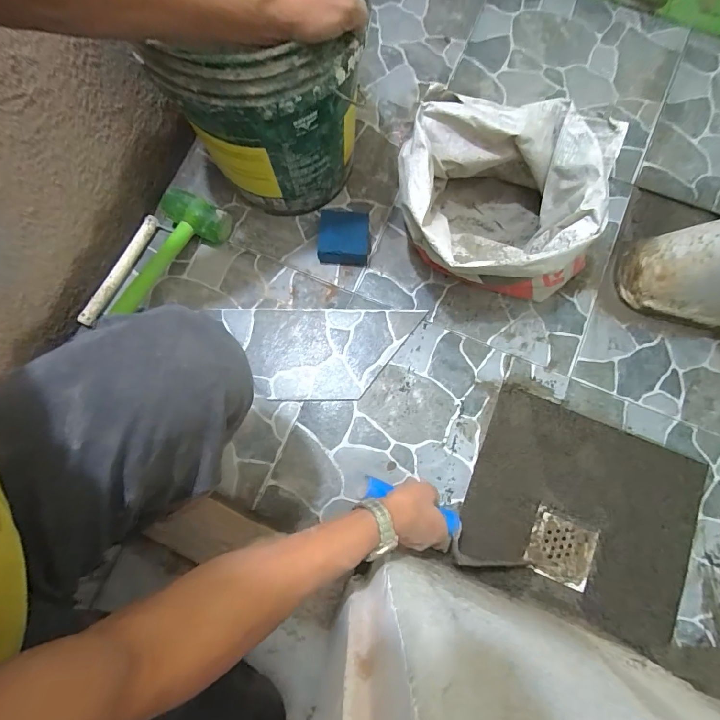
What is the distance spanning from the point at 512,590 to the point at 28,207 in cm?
85.5

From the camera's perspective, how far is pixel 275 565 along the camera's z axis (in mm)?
346

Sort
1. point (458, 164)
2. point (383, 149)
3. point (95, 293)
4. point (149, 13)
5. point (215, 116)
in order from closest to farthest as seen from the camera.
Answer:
point (149, 13)
point (215, 116)
point (458, 164)
point (95, 293)
point (383, 149)

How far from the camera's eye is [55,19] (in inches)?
11.62

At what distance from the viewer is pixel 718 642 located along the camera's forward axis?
536 millimetres

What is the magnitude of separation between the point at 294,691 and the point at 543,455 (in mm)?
520

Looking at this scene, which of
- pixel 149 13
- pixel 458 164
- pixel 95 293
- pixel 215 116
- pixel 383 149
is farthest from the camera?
pixel 383 149

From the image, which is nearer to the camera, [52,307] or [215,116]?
[215,116]

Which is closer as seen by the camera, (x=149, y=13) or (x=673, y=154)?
(x=149, y=13)

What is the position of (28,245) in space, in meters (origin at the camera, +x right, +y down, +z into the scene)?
(-0.452, -0.156, 0.515)

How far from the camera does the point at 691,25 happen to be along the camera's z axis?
73.4cm

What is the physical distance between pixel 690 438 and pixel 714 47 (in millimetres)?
775

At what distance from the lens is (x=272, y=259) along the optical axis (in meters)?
0.681

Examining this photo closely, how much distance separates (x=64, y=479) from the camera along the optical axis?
287 millimetres

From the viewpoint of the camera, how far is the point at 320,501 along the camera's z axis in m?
0.588

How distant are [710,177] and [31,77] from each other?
3.473 feet

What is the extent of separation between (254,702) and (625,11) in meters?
1.345

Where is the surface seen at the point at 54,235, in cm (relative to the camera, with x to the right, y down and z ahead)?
(-43.8, -17.8, 54.0)

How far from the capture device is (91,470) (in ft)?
0.931

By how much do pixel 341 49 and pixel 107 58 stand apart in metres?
0.341

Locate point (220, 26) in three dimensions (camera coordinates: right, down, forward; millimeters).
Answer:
(-132, -315, 353)

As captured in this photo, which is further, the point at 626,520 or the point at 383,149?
the point at 383,149

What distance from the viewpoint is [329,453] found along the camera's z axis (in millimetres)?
607
